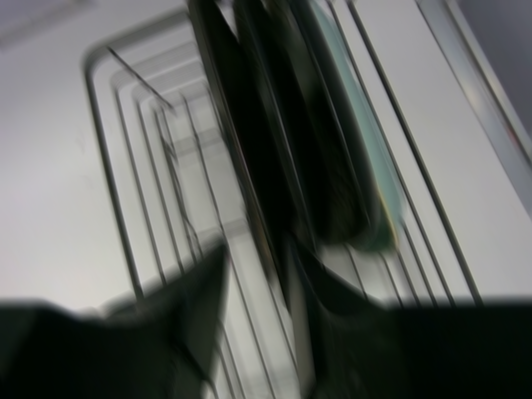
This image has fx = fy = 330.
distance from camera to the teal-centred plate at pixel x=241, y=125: 6 in
